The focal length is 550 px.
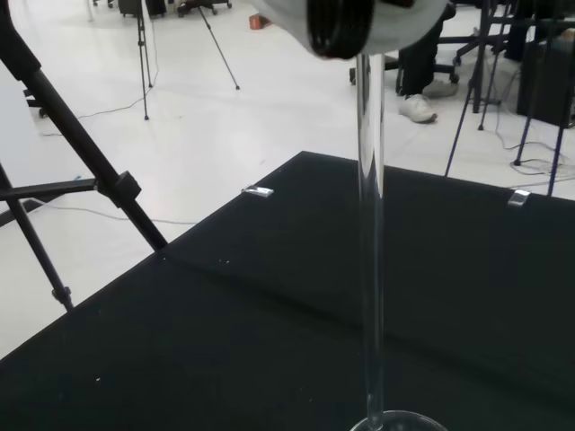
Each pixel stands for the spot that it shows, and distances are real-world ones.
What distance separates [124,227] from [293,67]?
7.199 ft

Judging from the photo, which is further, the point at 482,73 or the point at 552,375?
the point at 482,73

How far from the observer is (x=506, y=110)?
299.8cm

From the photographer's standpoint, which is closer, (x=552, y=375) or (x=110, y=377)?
(x=552, y=375)

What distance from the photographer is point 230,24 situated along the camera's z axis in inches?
209.45

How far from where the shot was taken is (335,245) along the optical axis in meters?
0.659

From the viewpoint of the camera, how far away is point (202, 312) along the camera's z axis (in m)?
0.571

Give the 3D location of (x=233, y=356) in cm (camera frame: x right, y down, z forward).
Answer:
(-5.3, 13.1, 51.4)

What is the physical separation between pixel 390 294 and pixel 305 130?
2.461 m

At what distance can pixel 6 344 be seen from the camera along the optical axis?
1.724 m

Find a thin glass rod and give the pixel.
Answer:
(370, 233)

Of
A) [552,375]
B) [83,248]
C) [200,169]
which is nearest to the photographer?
[552,375]

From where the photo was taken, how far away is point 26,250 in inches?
86.43

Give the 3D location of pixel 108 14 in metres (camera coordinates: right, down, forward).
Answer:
(-2.024, -2.250, 6.166)

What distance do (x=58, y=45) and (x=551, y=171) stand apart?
442.7 centimetres

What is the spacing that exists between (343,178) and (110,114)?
2.916m

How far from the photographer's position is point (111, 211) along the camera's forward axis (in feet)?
7.674

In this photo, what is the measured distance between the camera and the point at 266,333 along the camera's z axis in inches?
21.13
